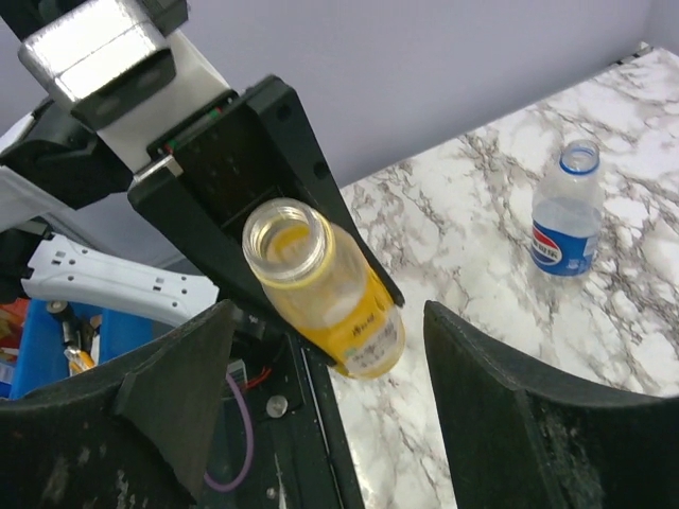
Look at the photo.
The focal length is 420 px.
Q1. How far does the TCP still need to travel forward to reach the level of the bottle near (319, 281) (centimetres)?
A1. 0.6 centimetres

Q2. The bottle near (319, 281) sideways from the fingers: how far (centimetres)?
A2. 0.2 centimetres left

